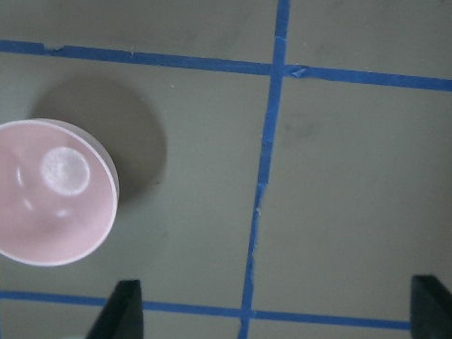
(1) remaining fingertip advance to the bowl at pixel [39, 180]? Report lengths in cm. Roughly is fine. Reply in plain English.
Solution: The approach-axis offset between the TCP and the bowl at pixel [39, 180] is 22cm.
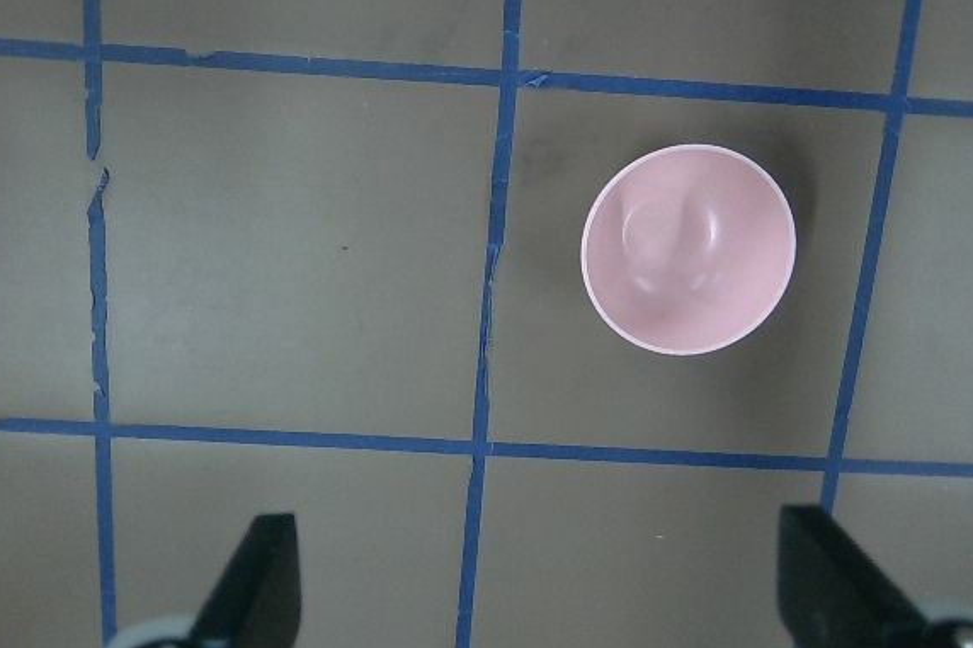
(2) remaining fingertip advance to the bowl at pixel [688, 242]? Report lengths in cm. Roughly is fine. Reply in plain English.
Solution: The approach-axis offset between the TCP and the bowl at pixel [688, 242] is 33cm.
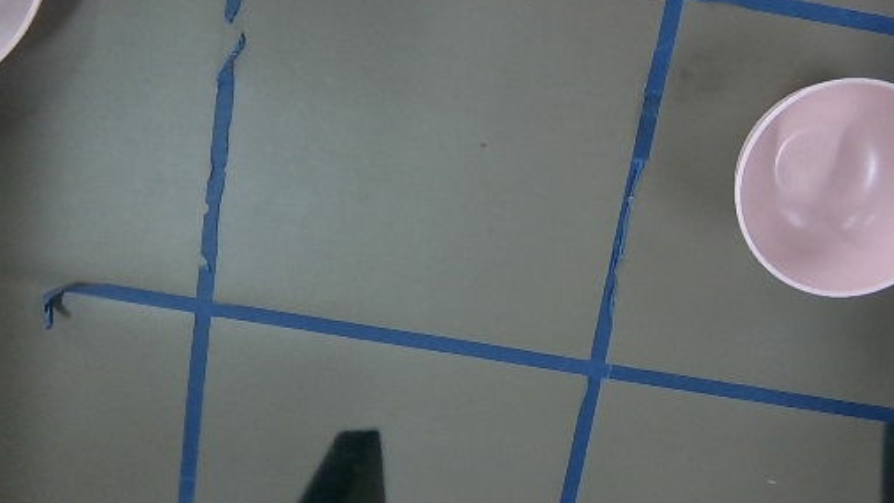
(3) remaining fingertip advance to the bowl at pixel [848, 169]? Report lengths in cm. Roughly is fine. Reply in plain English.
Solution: The approach-axis offset between the TCP and the bowl at pixel [848, 169] is 33cm.
